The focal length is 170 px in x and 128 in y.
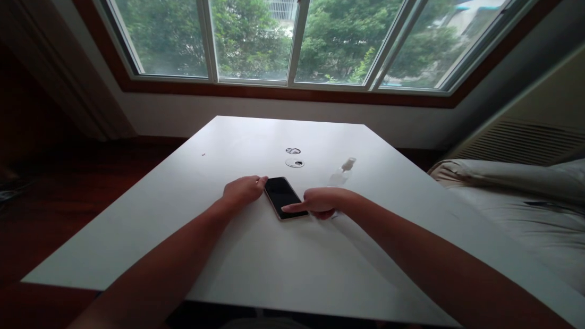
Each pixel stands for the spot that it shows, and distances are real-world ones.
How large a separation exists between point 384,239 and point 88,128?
298.2 cm

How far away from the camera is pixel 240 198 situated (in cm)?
33.0

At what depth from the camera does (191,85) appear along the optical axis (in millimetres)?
1617

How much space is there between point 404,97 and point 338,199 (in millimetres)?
2444

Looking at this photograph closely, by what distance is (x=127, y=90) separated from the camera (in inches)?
51.46

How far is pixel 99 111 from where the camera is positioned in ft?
4.60

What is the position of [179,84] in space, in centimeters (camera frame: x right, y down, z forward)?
(-119.0, -112.1, 153.6)

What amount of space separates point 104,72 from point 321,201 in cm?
222.3

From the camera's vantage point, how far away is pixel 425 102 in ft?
7.28

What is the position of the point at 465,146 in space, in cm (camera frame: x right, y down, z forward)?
(193.8, -27.7, 227.4)

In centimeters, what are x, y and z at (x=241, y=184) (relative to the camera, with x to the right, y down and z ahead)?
(-11.9, 6.2, 36.8)

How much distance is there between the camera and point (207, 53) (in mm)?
1197

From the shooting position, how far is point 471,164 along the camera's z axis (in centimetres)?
136.0

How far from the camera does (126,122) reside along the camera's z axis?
1648 mm

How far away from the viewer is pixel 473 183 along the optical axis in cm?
135.1

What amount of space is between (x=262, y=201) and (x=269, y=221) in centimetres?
6.7

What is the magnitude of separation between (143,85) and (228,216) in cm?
202.1
